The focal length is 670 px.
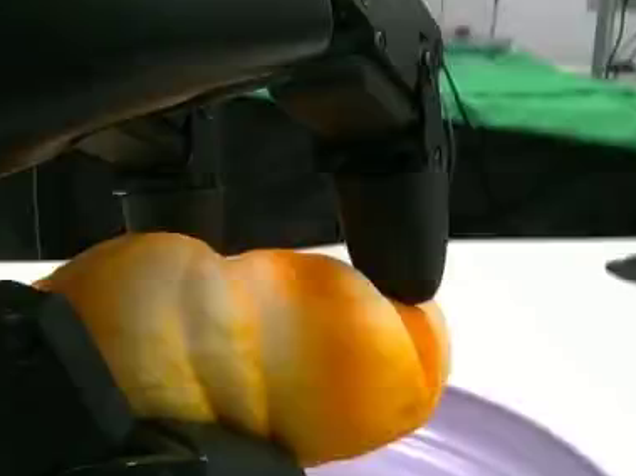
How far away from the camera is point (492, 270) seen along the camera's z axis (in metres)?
0.496

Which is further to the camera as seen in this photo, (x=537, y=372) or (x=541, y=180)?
(x=541, y=180)

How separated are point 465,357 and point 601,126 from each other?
521mm

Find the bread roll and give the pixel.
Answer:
[252,346]

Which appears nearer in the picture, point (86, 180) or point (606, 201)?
point (86, 180)

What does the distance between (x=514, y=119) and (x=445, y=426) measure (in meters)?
0.566

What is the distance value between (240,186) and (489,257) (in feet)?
1.049

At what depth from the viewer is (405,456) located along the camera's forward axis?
0.857ft

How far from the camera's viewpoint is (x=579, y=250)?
552 millimetres

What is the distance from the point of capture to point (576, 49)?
208.4 centimetres

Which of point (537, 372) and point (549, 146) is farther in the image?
point (549, 146)

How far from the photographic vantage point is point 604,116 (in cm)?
77.4

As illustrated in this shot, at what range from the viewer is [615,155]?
0.786 metres

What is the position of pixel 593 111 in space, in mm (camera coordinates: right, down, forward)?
(330, -152, 776)

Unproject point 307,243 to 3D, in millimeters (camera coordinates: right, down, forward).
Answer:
(-11, 7, 773)

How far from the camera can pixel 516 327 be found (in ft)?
1.319

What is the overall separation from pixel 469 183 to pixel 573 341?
41.1cm

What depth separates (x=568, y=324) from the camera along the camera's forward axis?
1.349 feet
